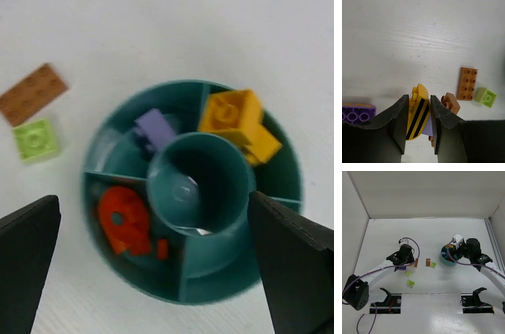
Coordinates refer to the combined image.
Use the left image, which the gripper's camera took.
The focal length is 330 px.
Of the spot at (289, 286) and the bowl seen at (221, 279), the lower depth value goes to the spot at (289, 286).
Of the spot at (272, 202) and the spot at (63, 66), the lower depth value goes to the spot at (272, 202).
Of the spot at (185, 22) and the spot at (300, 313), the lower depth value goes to the spot at (300, 313).
